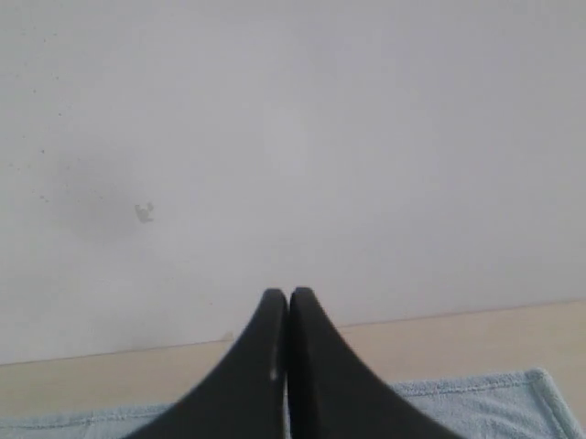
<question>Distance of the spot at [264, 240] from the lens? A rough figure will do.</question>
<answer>64 cm.</answer>
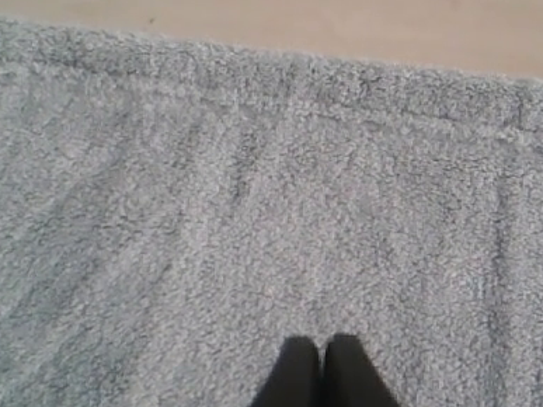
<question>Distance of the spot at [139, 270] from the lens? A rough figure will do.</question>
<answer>21 cm.</answer>
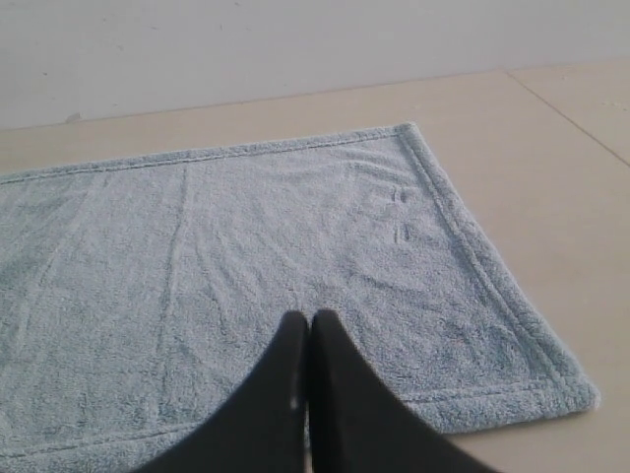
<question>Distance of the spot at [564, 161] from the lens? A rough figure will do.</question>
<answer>48 cm.</answer>
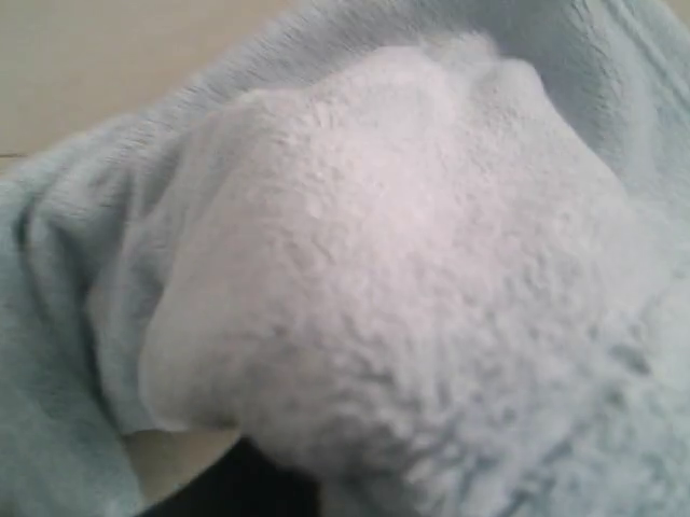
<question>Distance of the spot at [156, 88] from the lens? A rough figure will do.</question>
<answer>26 cm.</answer>
